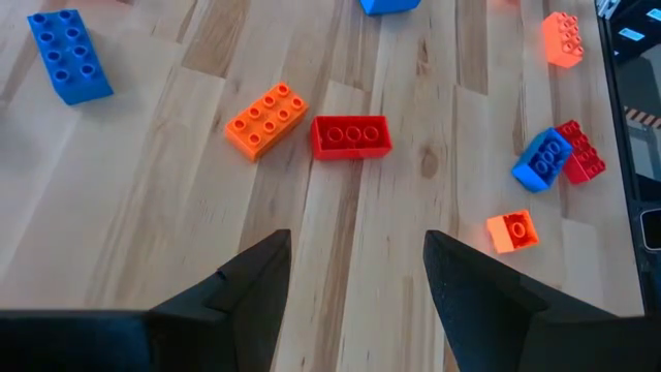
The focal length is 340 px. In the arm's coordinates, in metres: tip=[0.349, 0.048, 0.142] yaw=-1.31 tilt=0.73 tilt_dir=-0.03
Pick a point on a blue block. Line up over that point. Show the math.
Blue block: pixel (79, 81)
Going straight down, the gripper lands at: (293, 282)
Gap right in the picture ~ -0.163 m
Gap up in the picture ~ 0.131 m
Picture right, in the arm's axes = (cos(yaw), sin(yaw)) = (cos(-1.31), sin(-1.31)) = (0.258, -0.966)
Picture up, in the arm's axes = (-sin(yaw), cos(yaw)) = (0.966, 0.258)
Move = gap right * picture right + gap up * picture up = -0.163 * (0.258, -0.966) + 0.131 * (0.966, 0.258) = (0.084, 0.191) m
Target = tip + move = (0.349, 0.048) + (0.084, 0.191) = (0.433, 0.239) m
Length of the move = sqrt(0.084**2 + 0.191**2) = 0.209 m
Lined up before moving (within 0.02 m)? 0.209 >= 0.02, so no
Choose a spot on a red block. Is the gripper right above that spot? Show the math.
Red block: pixel (347, 137)
Going straight down, the gripper lands at: (293, 282)
Gap right in the picture ~ 0.036 m
Gap up in the picture ~ 0.114 m
Picture right, in the arm's axes = (cos(yaw), sin(yaw)) = (cos(-1.31), sin(-1.31)) = (0.258, -0.966)
Picture up, in the arm's axes = (-sin(yaw), cos(yaw)) = (0.966, 0.258)
Move = gap right * picture right + gap up * picture up = 0.036 * (0.258, -0.966) + 0.114 * (0.966, 0.258) = (0.119, -0.005) m
Target = tip + move = (0.349, 0.048) + (0.119, -0.005) = (0.468, 0.043) m
Length of the move = sqrt(0.119**2 + (-0.005)**2) = 0.119 m
Lined up (within 0.02 m)? 0.119 >= 0.02, so no
